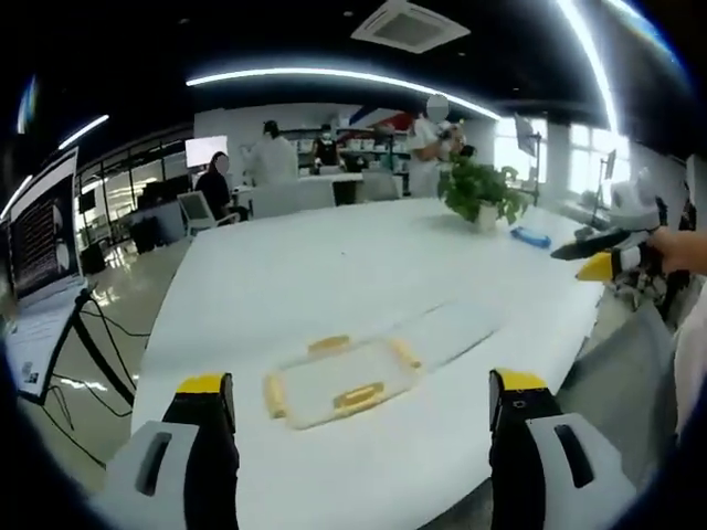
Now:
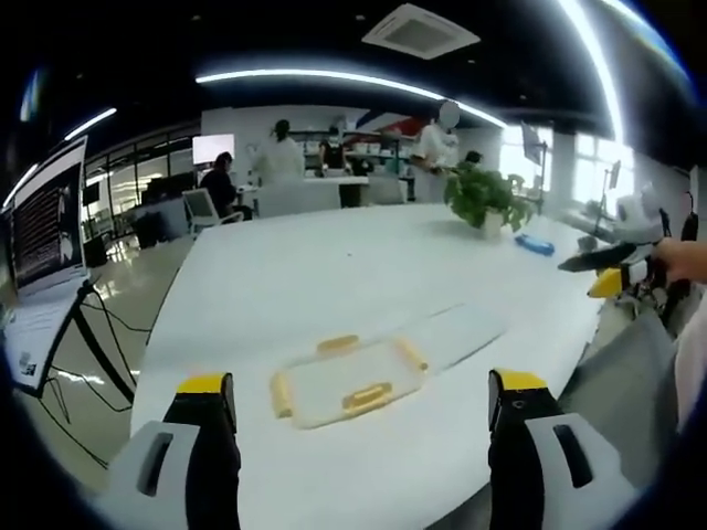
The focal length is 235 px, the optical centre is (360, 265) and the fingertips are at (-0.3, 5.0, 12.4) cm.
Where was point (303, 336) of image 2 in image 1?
[298, 335]
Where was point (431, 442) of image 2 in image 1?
[425, 441]
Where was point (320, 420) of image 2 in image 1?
[314, 420]
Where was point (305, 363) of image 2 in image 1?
[298, 365]
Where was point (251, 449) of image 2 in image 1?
[248, 449]
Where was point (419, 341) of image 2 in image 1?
[412, 339]
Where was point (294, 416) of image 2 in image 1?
[287, 417]
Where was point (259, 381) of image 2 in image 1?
[253, 383]
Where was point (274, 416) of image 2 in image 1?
[268, 417]
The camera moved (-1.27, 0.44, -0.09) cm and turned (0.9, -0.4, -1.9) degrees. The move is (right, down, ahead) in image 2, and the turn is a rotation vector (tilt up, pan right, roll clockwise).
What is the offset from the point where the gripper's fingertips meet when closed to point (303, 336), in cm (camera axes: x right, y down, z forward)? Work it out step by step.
Match in image 1: (298, 335)
Lens distortion: small
With the camera's turn undone = (298, 335) rotated by (-0.9, 0.4, 1.9) degrees = (297, 337)
Parallax in x = 297 - 303 = -6 px, too small to triangulate
Depth ≈ 35.3 cm
Right of the camera ≈ -9.1 cm
Down from the camera ≈ 11.3 cm
From the fingertips = (right, down, depth) - fingertips = (-9.1, 11.3, 35.3) - (-0.3, 5.0, 12.4) = (-8.8, 6.3, 22.9) cm
Would closing now pinch that exact spot? no
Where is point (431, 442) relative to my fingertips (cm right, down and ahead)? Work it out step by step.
Match in image 1: (425, 441)
Lens distortion: too large to triangulate
Depth ≈ 19.2 cm
Right of the camera ≈ 7.7 cm
Down from the camera ≈ 19.2 cm
From the fingertips = (right, down, depth) - fingertips = (7.7, 19.2, 19.2) - (-0.3, 5.0, 12.4) = (8.0, 14.2, 6.8) cm
Would closing now pinch that exact spot? no
